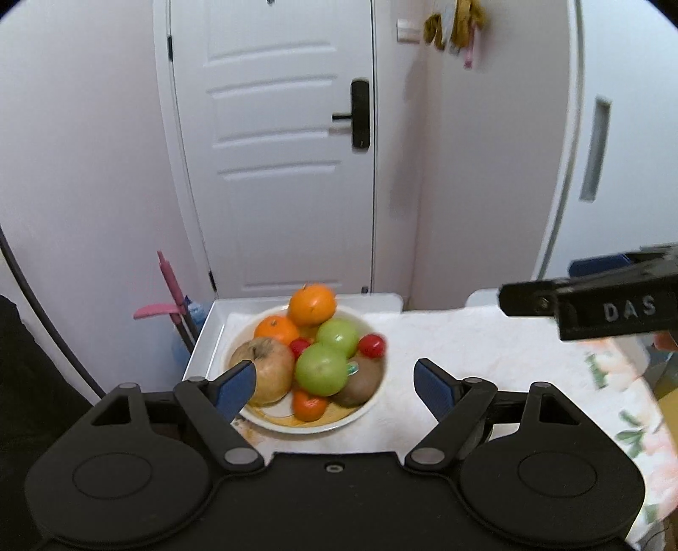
**Question:** Relative to the camera, what is the 3D location of the kiwi? Give three values in meters along the axes x right, y down, z forward.
**Answer:** (0.027, 0.096, 0.312)

**Question:** Determine the 3D coordinates of the green apple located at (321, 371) in the camera frame, defined as x right, y down, z forward, and express them in meters.
**Answer:** (-0.012, 0.073, 0.291)

